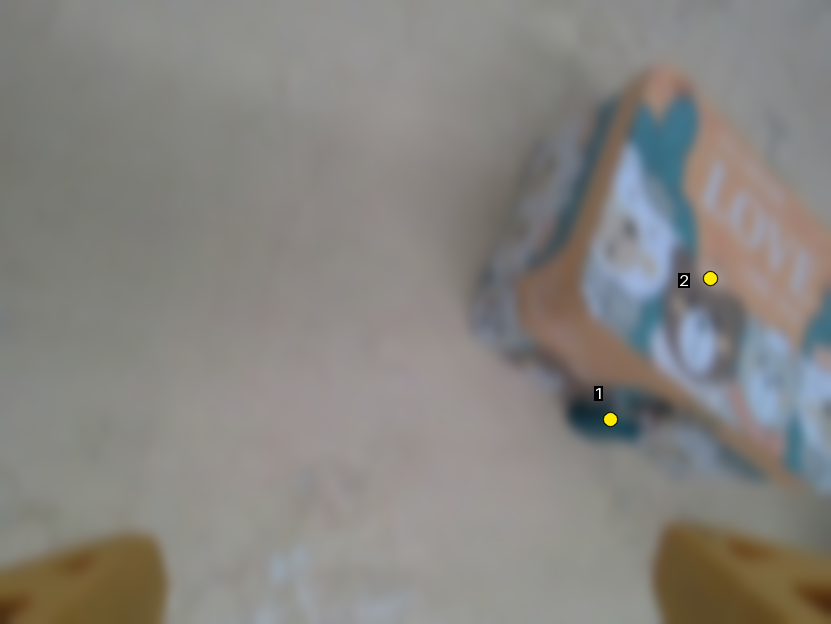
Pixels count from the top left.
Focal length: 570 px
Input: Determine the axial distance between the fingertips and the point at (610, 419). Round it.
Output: approximately 15 centimetres
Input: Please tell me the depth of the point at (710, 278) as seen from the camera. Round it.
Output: approximately 23 centimetres
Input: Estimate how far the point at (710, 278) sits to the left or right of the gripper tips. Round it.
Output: right by 13 centimetres
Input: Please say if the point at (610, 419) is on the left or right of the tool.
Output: right
